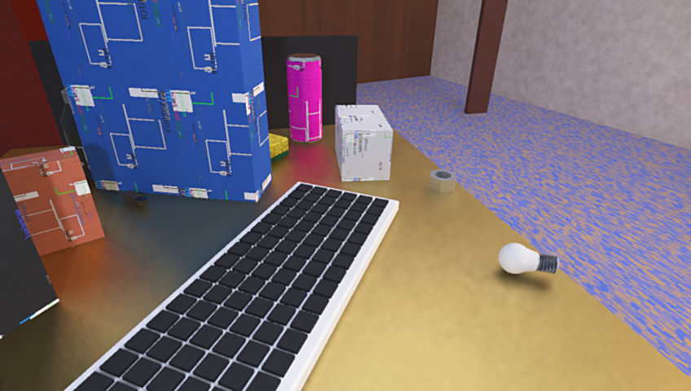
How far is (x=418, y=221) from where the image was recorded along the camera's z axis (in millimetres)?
441

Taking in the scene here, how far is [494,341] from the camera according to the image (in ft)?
0.964

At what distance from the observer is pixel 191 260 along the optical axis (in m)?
0.374

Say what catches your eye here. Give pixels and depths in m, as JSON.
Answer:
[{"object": "can", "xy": [305, 97], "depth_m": 0.607}, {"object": "nut", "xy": [440, 182], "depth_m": 0.496}, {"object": "bulb", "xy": [525, 260], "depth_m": 0.348}, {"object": "plug", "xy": [134, 198], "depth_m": 0.457}]

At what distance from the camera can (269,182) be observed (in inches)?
20.21

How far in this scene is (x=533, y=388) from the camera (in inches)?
10.23

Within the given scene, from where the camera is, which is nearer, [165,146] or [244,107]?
[244,107]

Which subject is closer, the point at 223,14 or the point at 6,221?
the point at 6,221

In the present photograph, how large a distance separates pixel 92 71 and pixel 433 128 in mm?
2445

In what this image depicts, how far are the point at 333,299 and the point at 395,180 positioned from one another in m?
0.255

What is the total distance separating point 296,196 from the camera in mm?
452

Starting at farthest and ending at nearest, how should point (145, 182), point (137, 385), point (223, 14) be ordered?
point (145, 182), point (223, 14), point (137, 385)

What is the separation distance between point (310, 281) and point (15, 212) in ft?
0.715

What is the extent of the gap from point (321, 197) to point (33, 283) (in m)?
0.269

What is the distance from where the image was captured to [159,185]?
481 mm

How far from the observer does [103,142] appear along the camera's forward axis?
0.464 m

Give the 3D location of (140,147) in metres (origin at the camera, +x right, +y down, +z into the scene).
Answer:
(-0.238, -0.055, 0.460)

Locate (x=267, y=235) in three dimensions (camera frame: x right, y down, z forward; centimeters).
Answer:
(-7.5, 3.9, 38.1)
